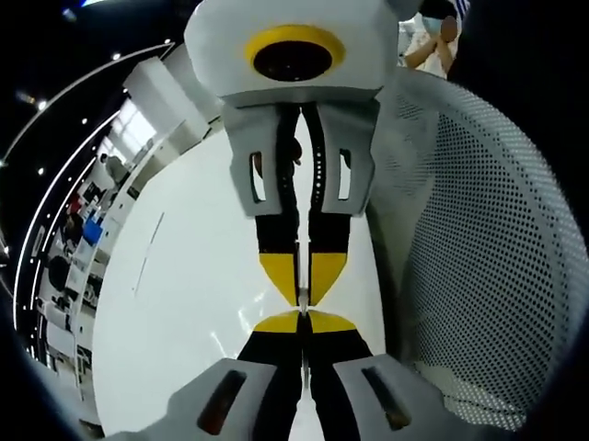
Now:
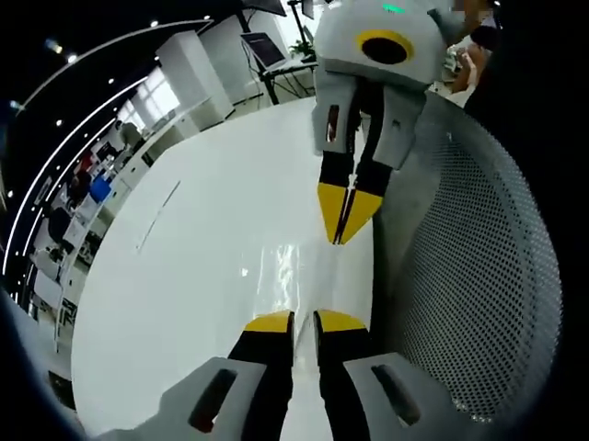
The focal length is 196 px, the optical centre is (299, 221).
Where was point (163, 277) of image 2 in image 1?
[163, 318]
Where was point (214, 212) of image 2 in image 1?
[201, 242]
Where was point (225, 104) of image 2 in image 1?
[200, 124]
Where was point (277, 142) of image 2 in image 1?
hidden
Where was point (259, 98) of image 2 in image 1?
hidden
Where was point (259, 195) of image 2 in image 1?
[242, 216]
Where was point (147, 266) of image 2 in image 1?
[147, 307]
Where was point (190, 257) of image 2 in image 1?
[185, 294]
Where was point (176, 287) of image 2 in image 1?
[177, 326]
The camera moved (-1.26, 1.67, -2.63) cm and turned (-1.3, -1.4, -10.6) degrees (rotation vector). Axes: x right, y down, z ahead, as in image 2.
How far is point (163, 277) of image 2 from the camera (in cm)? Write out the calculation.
Match in image 1: (163, 318)
Lens distortion: too large to triangulate
Depth by eye ≈ 32.2 cm
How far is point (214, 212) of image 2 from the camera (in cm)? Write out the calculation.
Match in image 1: (201, 242)
Lens distortion: too large to triangulate
Depth by eye ≈ 38.9 cm
